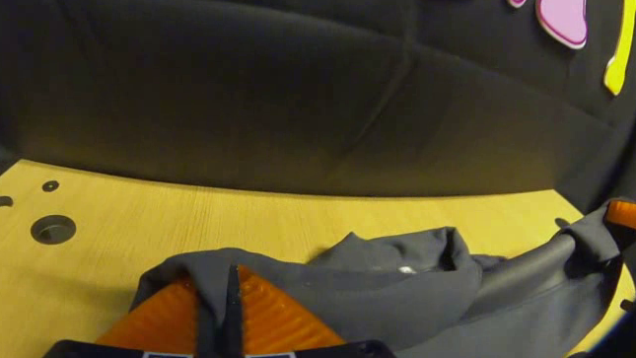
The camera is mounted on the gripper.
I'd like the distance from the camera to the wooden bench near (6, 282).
17.1 centimetres

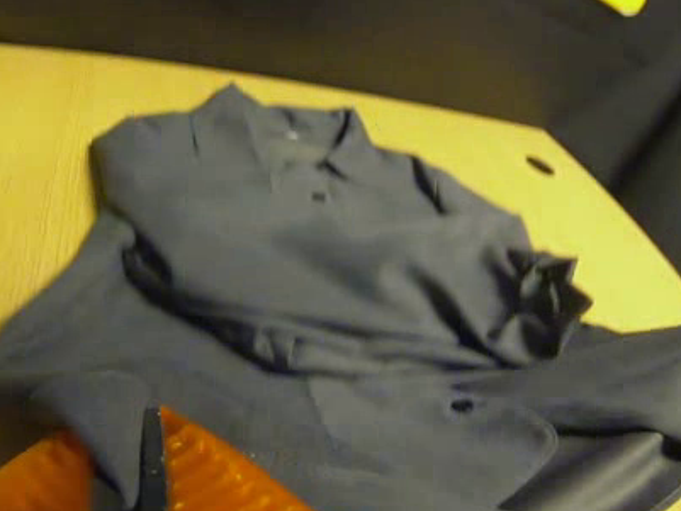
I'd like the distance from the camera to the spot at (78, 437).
11.5 centimetres

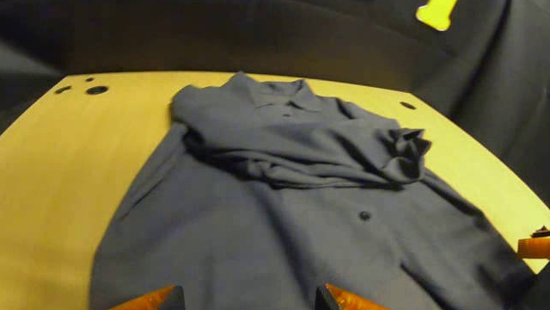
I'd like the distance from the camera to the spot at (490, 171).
52.3 centimetres

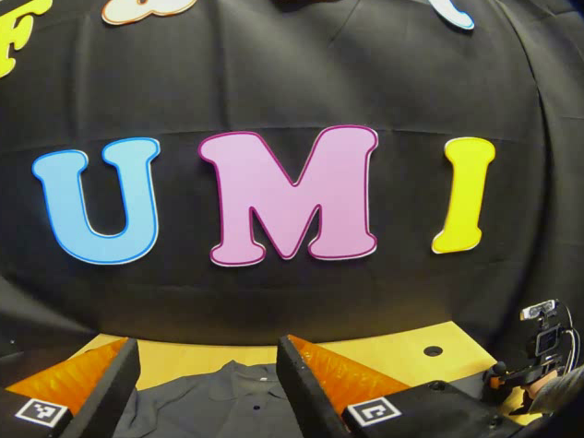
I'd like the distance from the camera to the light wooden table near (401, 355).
68.3 centimetres

